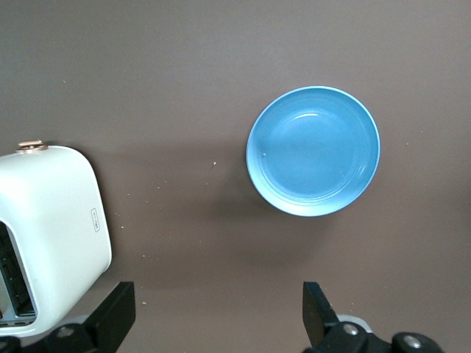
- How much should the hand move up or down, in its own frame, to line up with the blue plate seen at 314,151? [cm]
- 8.2 cm up
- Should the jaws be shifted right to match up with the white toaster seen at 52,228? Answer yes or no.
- No
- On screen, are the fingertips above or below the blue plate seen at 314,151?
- Below
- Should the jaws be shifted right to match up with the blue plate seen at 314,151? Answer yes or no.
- Yes
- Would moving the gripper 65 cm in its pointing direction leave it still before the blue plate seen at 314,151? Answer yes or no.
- No
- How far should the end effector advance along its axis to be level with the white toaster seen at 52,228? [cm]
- 18.4 cm
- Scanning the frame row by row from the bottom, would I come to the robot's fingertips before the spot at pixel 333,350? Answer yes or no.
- No
